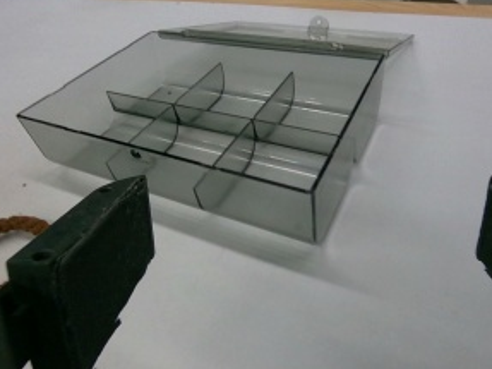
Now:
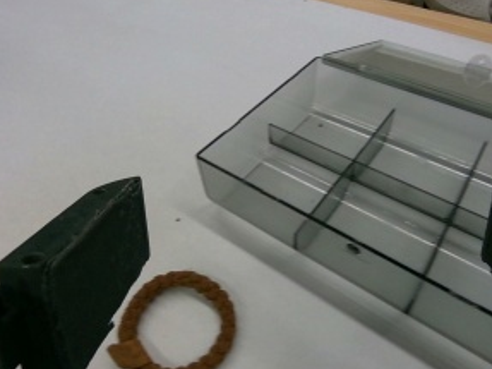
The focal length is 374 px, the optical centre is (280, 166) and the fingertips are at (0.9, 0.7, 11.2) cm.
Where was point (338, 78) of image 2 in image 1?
[180, 50]
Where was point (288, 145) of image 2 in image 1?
[138, 109]
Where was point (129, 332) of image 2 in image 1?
out of view
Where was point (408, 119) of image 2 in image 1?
[237, 73]
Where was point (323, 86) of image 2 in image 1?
[166, 58]
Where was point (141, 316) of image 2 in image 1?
out of view
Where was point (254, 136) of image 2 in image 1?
[94, 104]
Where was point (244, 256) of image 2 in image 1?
[78, 199]
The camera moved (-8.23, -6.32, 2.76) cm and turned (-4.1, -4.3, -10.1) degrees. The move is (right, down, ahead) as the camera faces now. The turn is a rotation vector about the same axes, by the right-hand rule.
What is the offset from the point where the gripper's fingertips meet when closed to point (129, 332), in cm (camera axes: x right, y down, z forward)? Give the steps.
In image 1: out of view, so can't triangulate
Estimated depth ≈ 16.5 cm
Right of the camera = (x − centre x) × depth / focal length = (129 − 280) × 16.5 / 374 = -6.7 cm
Down from the camera = (y − centre y) × depth / focal length = (332 − 166) × 16.5 / 374 = 7.3 cm
From the fingertips = (right, down, depth) − fingertips = (-6.7, 7.3, 16.5) − (0.9, 0.7, 11.2) = (-7.6, 6.6, 5.3) cm
Between the fingers? no
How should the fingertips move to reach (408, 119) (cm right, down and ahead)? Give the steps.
In image 1: (237, 73)
Lens distortion: small
Without the rotation = (237, 73) rotated by (4.1, 4.3, 10.1) degrees = (284, 41)
Disparity in x = 284 − 408 = -124 px
Pixels from centre = 284 − 280 = 4 px
Depth = (focal length × move right − pixels from centre × move ahead) / disparity = (374 × (-8.23) − 4 × 2.76) / (-124) = (-3078.02 − 11.04) / (-124) = -3089.06 / (-124) = 24.9 cm
Right of the camera = (x − centre x) × depth / focal length = (408 − 280) × 24.9 / 374 = 8.5 cm
Down from the camera = (y − centre y) × depth / focal length = (119 − 166) × 24.9 / 374 = -3.1 cm
From the fingertips = (right, down, depth) − fingertips = (8.5, -3.1, 24.9) − (0.9, 0.7, 11.2) = (7.6, -3.8, 13.7) cm
Between the fingers? no
